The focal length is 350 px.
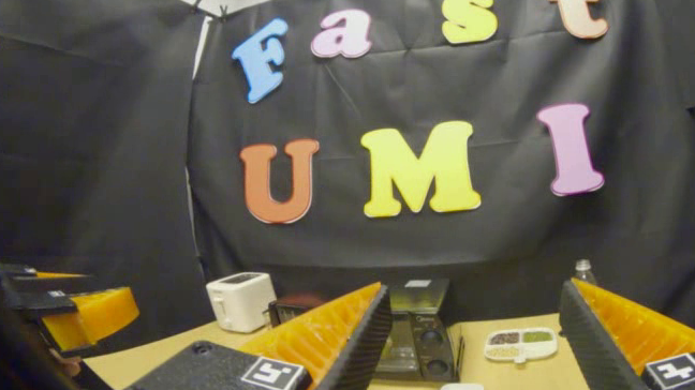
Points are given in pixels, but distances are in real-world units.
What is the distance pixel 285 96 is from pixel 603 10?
1.194 m

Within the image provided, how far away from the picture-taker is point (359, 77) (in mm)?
1100

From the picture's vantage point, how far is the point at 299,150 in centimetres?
113.2

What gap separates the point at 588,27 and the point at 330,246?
1212 mm

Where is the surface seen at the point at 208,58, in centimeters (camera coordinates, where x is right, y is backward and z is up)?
(-57.2, -114.1, 53.5)

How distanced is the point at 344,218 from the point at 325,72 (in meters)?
0.557

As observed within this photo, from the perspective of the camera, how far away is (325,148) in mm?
1119

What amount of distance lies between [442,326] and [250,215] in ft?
2.644

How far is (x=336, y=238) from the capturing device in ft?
3.639

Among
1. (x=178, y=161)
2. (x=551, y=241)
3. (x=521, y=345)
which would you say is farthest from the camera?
(x=178, y=161)

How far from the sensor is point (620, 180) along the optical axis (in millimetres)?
771

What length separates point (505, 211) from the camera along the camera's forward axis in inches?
35.79

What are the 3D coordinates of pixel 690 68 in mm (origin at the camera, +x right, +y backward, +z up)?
(990, -565, 420)

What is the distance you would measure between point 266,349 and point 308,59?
1.190 metres

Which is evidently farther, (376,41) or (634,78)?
(376,41)

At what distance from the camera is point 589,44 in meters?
0.808

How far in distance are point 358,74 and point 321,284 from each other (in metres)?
0.797

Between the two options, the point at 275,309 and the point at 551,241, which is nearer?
the point at 275,309

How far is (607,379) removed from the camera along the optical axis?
7.4 cm

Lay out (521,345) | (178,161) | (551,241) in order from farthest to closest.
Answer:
(178,161) → (551,241) → (521,345)

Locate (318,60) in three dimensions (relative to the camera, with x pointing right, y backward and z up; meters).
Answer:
(-0.131, -1.132, 0.521)

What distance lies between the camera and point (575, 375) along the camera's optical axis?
454 mm
